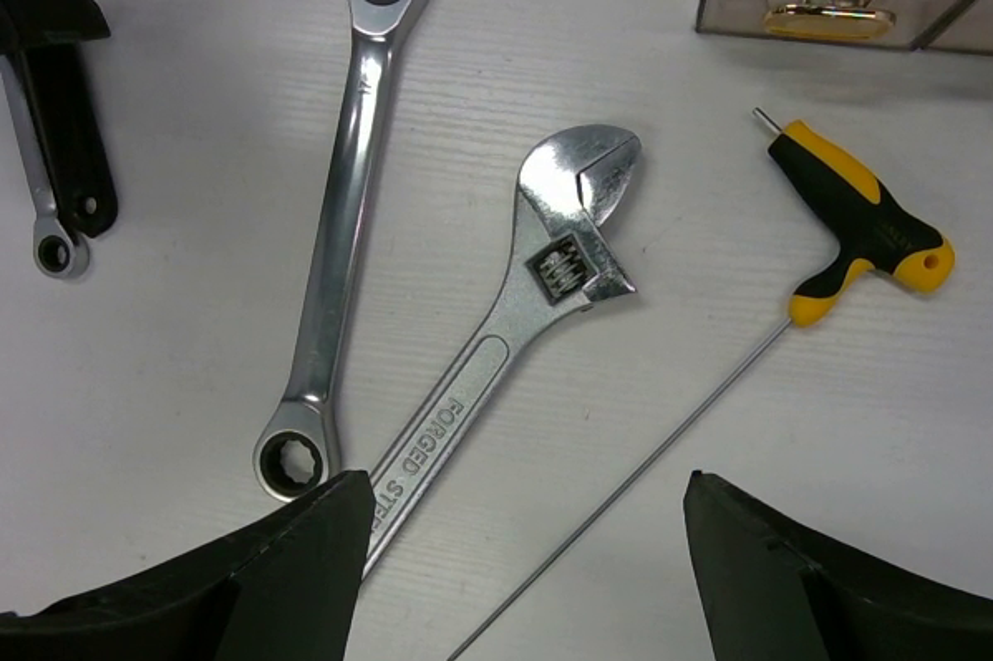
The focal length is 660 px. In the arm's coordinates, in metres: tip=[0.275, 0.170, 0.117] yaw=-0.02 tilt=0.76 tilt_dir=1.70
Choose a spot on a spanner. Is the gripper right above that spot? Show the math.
Spanner: pixel (576, 174)
Spot straight below the gripper: (571, 415)
Error right in the image ≈ 0.003 m
Error up in the image ≈ 0.091 m
Image right, in the arm's axes = (cos(yaw), sin(yaw)) = (cos(-0.02), sin(-0.02)) = (1.000, -0.020)
Image up, in the arm's axes = (-sin(yaw), cos(yaw)) = (0.020, 1.000)
Move = error right · image right + error up · image up = 0.003 · (1.000, -0.020) + 0.091 · (0.020, 1.000) = (0.005, 0.091) m
Target = tip + move = (0.275, 0.170) + (0.005, 0.091) = (0.280, 0.261) m
Distance to move = √(0.005² + 0.091²) = 0.091 m
Lined up (within 0.02 m)? 0.091 ≥ 0.02, so no
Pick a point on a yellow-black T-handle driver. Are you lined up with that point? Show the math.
Yellow-black T-handle driver: pixel (882, 239)
Spot straight below the gripper: (571, 415)
Error right in the image ≈ 0.110 m
Error up in the image ≈ 0.065 m
Image right, in the arm's axes = (cos(yaw), sin(yaw)) = (cos(-0.02), sin(-0.02)) = (1.000, -0.020)
Image up, in the arm's axes = (-sin(yaw), cos(yaw)) = (0.020, 1.000)
Move = error right · image right + error up · image up = 0.110 · (1.000, -0.020) + 0.065 · (0.020, 1.000) = (0.111, 0.063) m
Target = tip + move = (0.275, 0.170) + (0.111, 0.063) = (0.386, 0.233) m
Distance to move = √(0.111² + 0.063²) = 0.128 m
Lined up (within 0.02 m)? 0.128 ≥ 0.02, so no
